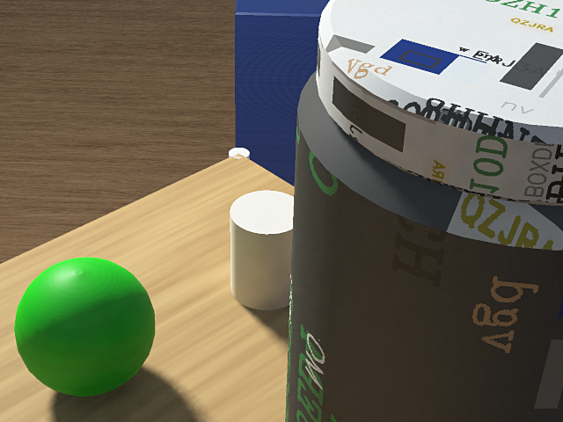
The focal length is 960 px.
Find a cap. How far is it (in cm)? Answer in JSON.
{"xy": [261, 249], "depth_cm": 30.0}
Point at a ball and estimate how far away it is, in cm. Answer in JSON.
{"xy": [84, 326], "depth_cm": 25.8}
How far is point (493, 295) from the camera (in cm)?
16.5
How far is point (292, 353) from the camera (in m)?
0.220
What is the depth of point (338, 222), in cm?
17.8
